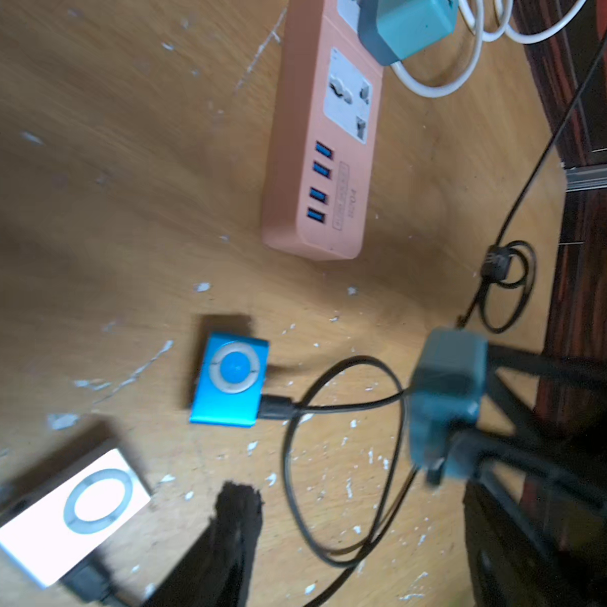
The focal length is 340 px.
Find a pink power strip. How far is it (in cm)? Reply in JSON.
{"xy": [331, 77], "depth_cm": 17.3}
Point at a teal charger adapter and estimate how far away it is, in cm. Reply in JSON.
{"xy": [401, 26], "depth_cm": 17.2}
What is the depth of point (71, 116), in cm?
12.2
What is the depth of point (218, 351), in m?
0.15
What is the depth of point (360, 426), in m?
0.26
